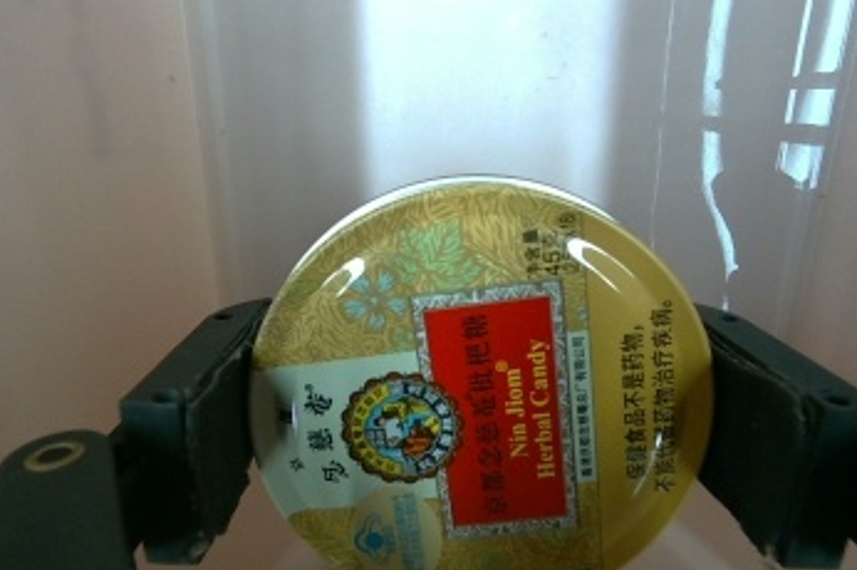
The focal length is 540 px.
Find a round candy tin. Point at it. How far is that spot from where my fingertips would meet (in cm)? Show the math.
Where the fingertips would meet: pixel (460, 328), depth: about 11.2 cm
Round candy tin: pixel (481, 402), depth: about 6.8 cm
Ahead = object depth - fingertip depth = 6.8 - 11.2 = -4.4 cm
Right of the fingertips: about -0.1 cm
Down from the fingertips: about 0.7 cm
Total distance = sqrt(ahead^2 + right^2 + down^2) = sqrt((-4.4)^2 + (-0.1)^2 + 0.7^2) = 4.5 cm
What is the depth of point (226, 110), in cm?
12.2
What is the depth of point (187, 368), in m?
0.068
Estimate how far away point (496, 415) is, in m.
0.068
